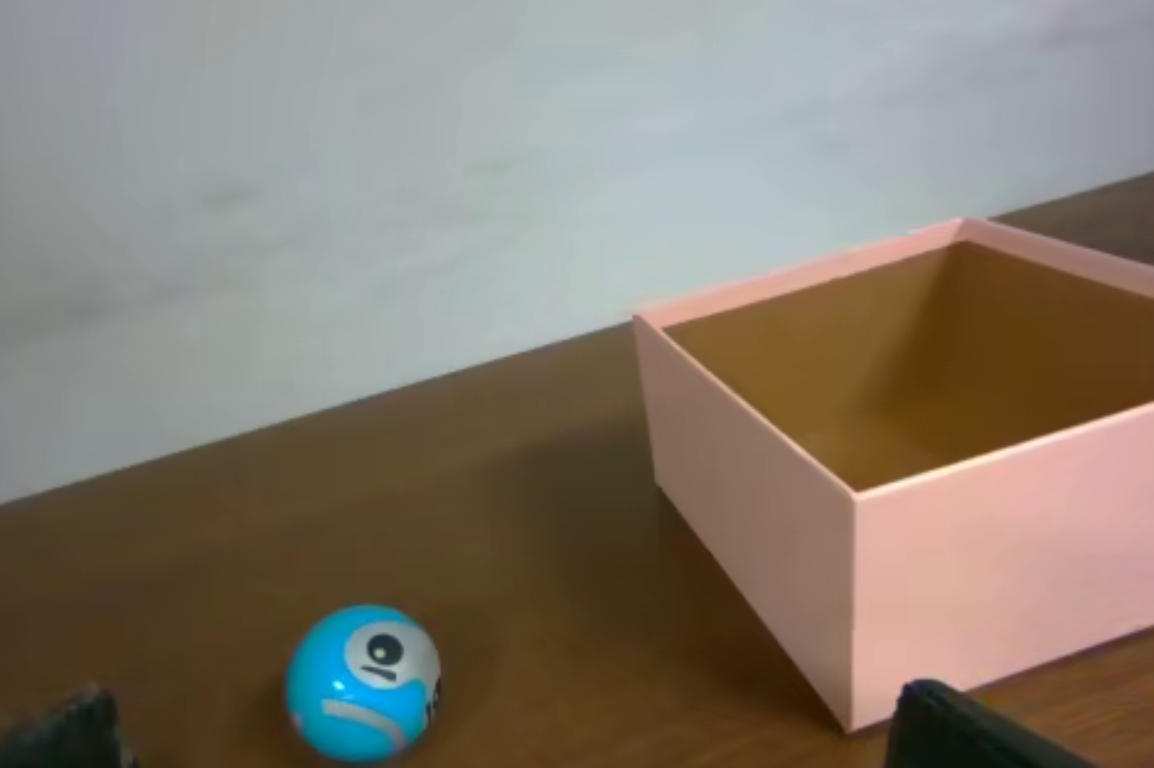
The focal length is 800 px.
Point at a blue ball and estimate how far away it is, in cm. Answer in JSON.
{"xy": [362, 665], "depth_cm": 28.7}
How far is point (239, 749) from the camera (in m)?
0.336
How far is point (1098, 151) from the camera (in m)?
0.676
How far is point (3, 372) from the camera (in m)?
0.554
